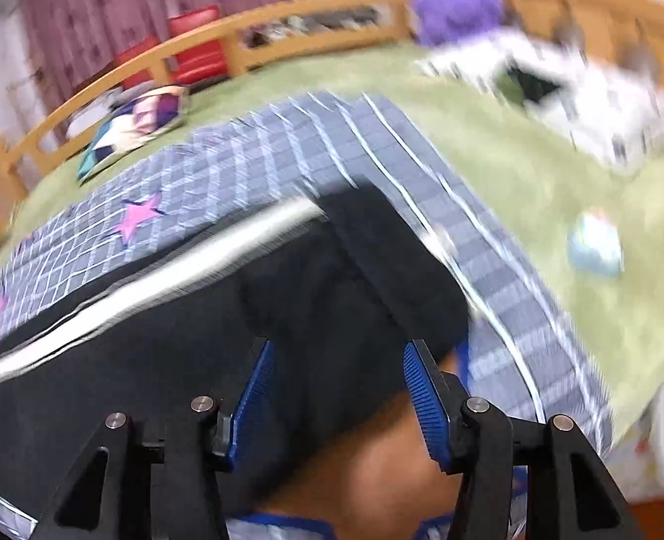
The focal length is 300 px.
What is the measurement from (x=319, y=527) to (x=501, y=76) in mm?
761

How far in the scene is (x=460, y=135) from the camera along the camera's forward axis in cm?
38.3

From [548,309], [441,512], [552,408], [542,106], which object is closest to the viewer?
[441,512]

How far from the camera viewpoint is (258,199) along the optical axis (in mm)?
344

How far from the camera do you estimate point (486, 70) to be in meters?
0.531

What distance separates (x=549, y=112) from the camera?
376mm

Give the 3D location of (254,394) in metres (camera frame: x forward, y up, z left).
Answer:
(0.084, -0.037, 0.023)

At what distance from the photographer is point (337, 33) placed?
2.874 feet

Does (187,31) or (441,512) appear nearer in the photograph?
(441,512)

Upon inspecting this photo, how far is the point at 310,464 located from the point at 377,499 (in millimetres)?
43

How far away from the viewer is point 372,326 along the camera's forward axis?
193 mm

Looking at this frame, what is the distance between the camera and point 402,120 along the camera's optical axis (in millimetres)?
371

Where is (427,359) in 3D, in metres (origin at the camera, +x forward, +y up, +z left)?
(0.097, -0.030, -0.033)

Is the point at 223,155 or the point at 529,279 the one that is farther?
the point at 223,155

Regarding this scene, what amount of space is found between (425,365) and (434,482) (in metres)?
0.093

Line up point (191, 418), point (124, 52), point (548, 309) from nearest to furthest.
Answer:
point (191, 418) → point (548, 309) → point (124, 52)

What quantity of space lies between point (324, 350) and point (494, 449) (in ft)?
0.455

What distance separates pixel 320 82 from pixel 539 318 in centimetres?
77.1

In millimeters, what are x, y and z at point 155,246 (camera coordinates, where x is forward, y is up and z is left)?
(324, 29, 214)

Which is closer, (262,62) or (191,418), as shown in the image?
(191,418)

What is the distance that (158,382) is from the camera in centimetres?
18.7

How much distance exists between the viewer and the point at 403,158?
0.334 metres

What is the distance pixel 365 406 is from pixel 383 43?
1.259 m
